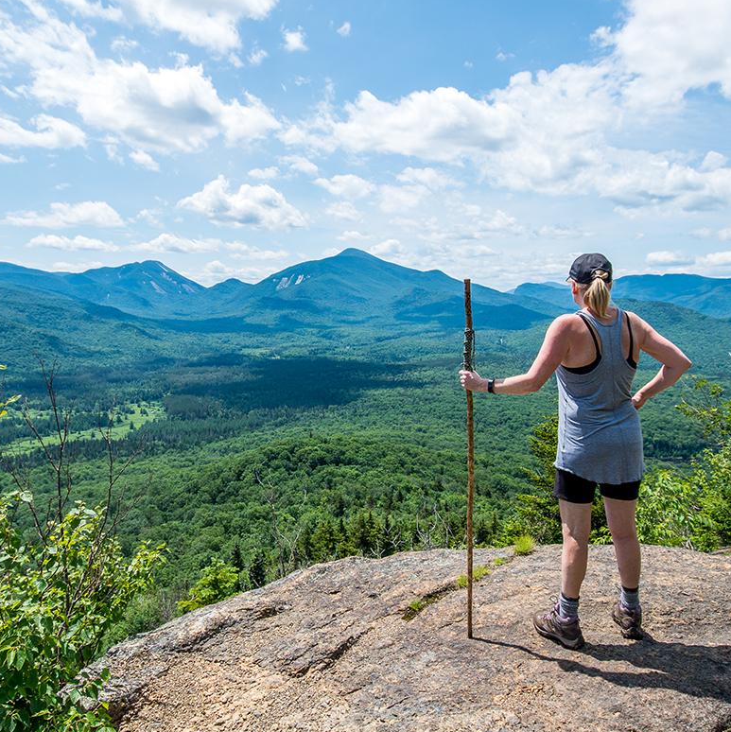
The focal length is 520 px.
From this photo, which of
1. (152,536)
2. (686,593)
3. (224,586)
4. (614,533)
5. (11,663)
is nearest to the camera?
(11,663)

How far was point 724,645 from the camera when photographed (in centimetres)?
416

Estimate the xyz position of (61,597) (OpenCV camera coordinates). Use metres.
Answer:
(-2.62, 1.99, 4.54)

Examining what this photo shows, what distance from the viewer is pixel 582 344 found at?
12.5ft

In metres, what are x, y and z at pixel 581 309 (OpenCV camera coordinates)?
(1.65, -0.44, 4.01)

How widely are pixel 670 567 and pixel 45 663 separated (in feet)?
19.1

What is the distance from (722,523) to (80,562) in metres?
15.9

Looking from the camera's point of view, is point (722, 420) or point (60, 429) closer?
point (60, 429)

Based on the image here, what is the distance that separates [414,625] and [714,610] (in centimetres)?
262

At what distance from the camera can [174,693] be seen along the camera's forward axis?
456 cm

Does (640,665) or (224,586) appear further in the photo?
(224,586)

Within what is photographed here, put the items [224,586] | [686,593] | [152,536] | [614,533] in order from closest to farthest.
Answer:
[614,533], [686,593], [224,586], [152,536]

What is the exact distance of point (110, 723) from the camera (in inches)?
161

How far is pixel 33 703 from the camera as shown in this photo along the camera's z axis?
373cm

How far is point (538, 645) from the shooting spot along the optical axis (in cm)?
431

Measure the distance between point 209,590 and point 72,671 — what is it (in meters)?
32.2

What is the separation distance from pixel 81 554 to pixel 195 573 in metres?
61.8

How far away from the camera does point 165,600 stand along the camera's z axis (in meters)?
52.3

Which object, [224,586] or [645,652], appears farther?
[224,586]

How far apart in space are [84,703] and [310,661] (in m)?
1.91

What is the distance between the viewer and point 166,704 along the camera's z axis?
4.45m

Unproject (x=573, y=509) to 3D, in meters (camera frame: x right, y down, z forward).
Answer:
(1.60, 1.09, 4.09)

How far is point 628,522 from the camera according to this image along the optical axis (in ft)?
13.3
